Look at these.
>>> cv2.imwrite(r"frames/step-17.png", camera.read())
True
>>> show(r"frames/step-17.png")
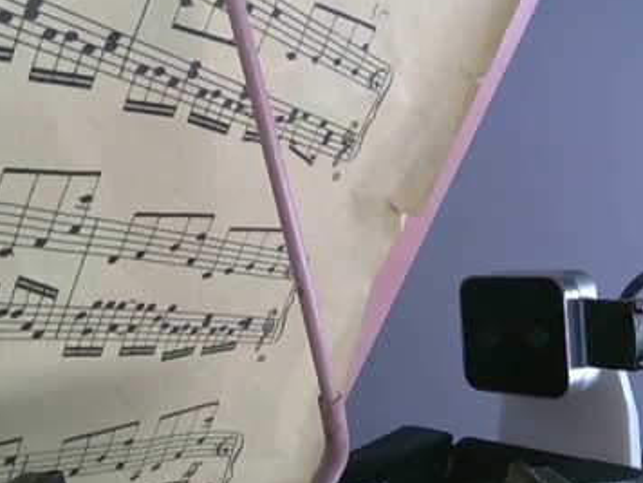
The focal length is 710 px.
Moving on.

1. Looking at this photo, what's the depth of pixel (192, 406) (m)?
0.162
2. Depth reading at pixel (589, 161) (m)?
0.670
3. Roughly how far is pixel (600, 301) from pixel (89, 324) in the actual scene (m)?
0.172
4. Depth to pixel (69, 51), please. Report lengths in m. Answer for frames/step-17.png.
0.109
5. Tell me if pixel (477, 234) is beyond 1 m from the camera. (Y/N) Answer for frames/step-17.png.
N
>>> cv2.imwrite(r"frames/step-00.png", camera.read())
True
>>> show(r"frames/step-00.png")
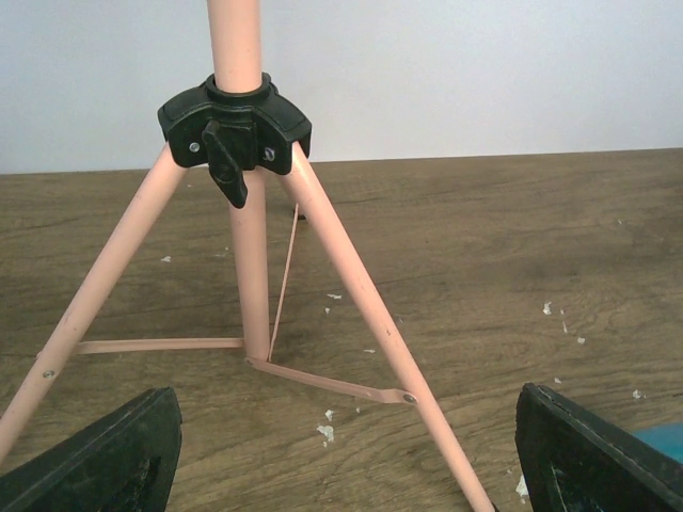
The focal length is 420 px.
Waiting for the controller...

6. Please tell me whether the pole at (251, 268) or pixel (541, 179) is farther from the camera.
pixel (541, 179)
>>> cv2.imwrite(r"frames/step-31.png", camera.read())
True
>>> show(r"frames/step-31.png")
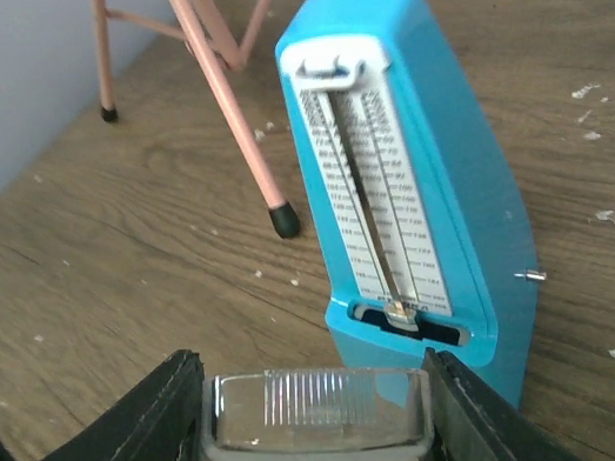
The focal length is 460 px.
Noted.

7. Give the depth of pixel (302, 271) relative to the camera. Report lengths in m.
0.334
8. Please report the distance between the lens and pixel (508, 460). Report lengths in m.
0.063
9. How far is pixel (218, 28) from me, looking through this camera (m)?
0.433
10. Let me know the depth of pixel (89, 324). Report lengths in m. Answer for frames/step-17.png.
0.131
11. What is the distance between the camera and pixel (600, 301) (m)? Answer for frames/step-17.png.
0.237
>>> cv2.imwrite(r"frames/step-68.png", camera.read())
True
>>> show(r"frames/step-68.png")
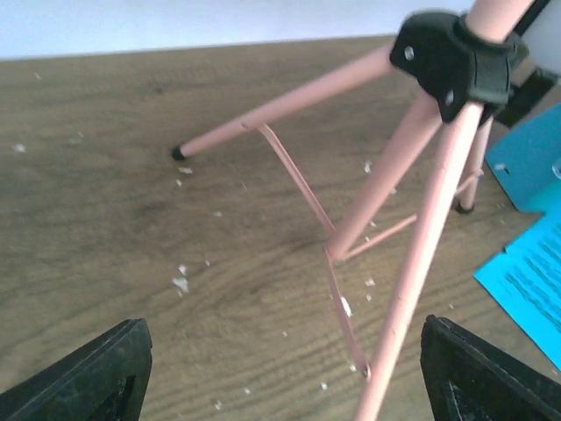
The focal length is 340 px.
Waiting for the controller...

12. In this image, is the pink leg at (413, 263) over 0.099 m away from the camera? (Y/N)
Y
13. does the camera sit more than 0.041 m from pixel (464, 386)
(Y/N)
Y
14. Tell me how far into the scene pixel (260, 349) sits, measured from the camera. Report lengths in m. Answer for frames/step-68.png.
0.315
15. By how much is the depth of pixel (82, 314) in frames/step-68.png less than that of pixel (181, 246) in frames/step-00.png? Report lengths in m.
0.157
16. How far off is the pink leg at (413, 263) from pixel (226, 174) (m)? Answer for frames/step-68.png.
0.286
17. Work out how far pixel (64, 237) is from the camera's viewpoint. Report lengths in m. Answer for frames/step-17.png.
0.120
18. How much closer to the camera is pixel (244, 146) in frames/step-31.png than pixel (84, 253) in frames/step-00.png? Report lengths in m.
0.105
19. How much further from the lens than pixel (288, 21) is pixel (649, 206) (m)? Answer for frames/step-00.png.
0.154
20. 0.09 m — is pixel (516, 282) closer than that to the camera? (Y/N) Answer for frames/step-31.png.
N
